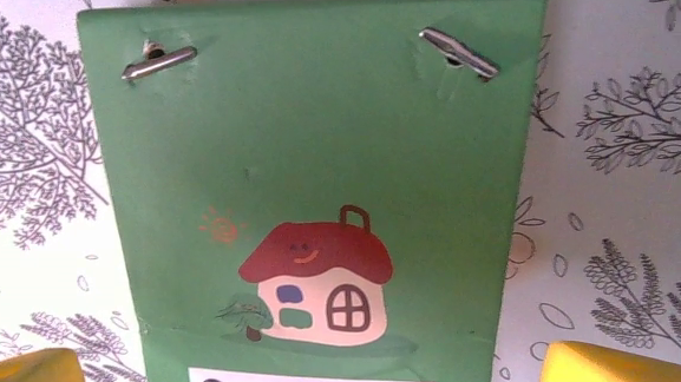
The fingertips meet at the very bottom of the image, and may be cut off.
> how far in front of the tool tip is the green book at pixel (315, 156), along the approach
Use mm. No need to be exact. Digits only.
21
> how much do i slide the jaws over and up or down so they're lined up on the green book
Use mm. No need to be exact. Digits only. Count right and down as positive.
+1, -38
